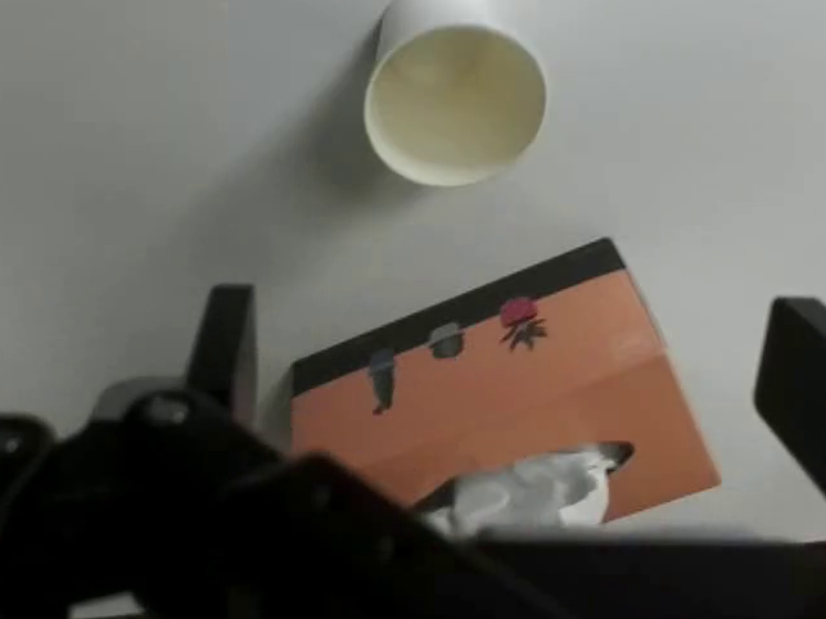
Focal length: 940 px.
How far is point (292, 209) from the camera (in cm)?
60.5
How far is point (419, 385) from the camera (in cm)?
58.3
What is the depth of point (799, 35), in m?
0.551
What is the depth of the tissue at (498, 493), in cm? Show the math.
Real span ~ 10.7 cm
Endpoints: (429, 500), (607, 483)
Span in pixels = sqrt((607 - 429)**2 + (500 - 483)**2) = 179 px
Depth = focal length * real span / span in pixels = 940 * 10.7 / 179 = 56.2 cm
